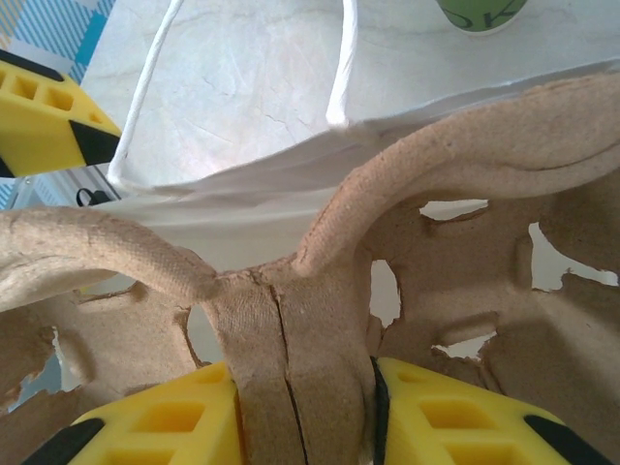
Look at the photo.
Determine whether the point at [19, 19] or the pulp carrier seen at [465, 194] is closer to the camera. The pulp carrier seen at [465, 194]
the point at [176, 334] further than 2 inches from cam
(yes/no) Yes
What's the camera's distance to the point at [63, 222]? ~70 millimetres
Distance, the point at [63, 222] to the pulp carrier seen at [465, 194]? ~81 millimetres
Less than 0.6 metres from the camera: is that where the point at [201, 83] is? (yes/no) Yes
